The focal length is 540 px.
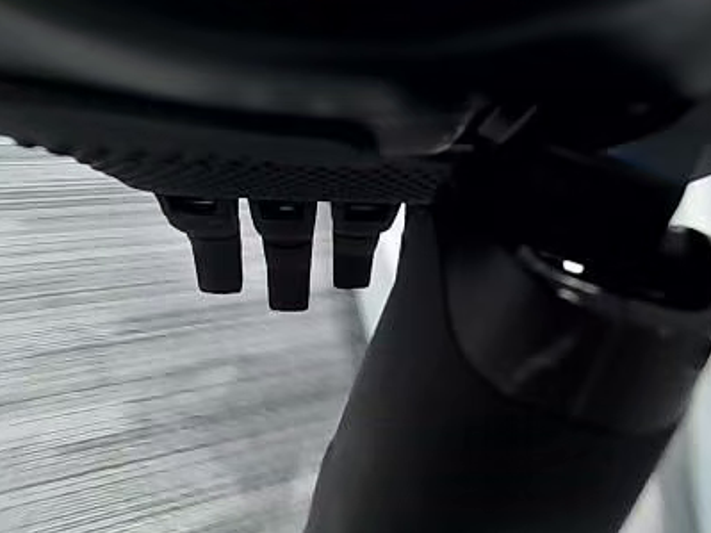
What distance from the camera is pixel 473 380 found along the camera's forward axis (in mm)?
64

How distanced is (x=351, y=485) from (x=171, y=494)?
47.5cm

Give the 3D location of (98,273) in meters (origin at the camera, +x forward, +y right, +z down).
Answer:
(0.563, -0.269, 0.008)

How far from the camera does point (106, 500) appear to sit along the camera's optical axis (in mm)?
474

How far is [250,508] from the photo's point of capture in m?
0.494

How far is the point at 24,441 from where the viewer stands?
18.97 inches

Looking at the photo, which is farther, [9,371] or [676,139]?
[9,371]

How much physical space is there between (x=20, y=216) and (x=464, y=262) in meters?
0.629

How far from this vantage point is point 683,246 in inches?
2.55

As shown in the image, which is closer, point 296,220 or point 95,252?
point 296,220

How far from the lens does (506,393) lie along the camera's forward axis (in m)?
0.062

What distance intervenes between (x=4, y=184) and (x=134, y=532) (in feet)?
1.276

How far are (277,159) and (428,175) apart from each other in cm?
2.0

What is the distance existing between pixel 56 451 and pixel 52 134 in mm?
515

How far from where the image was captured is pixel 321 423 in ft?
1.786

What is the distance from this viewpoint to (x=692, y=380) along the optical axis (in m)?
0.060

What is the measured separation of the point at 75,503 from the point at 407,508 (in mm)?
504

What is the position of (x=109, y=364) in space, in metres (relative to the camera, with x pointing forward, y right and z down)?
(0.526, -0.243, 0.097)

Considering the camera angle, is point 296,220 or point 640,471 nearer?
point 640,471

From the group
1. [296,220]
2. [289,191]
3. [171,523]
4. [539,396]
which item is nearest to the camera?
[539,396]

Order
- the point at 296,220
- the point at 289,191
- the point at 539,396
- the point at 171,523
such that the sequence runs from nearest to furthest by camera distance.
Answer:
1. the point at 539,396
2. the point at 289,191
3. the point at 296,220
4. the point at 171,523

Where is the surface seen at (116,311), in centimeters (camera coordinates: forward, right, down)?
(55.1, -24.6, 4.6)

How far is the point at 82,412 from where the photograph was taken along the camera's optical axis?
0.502m
